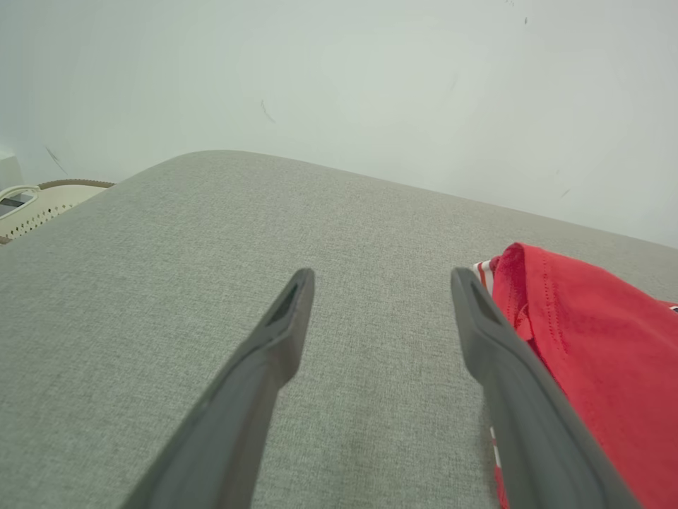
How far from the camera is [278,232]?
299 millimetres

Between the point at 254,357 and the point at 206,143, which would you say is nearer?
the point at 254,357

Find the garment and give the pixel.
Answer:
(639, 382)

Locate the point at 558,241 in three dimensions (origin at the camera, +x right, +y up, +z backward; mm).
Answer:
(242, 14, -356)

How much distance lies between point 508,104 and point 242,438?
0.605 meters

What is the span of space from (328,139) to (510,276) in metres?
0.463

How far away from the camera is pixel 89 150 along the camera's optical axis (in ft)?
2.281

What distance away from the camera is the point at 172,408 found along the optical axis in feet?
0.583

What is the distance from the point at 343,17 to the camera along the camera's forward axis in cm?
50.6

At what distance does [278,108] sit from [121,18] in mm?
287

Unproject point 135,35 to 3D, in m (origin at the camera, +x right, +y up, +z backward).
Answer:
(-0.334, 0.360, -0.575)

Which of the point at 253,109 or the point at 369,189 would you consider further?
the point at 253,109

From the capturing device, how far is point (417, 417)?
0.595 feet

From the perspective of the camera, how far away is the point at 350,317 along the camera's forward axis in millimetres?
229

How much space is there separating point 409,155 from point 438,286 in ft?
1.270

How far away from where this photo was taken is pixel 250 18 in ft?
1.744

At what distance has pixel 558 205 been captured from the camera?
587 millimetres
